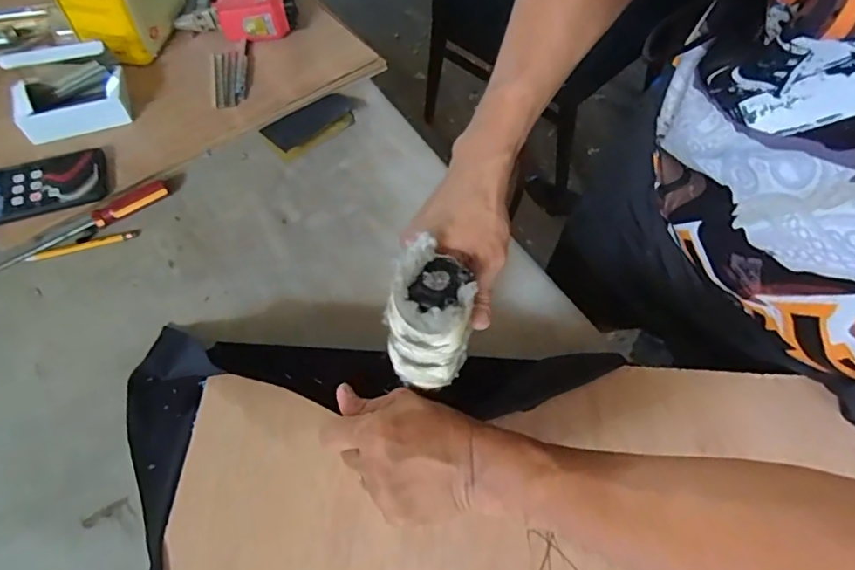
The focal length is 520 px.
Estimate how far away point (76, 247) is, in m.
0.590
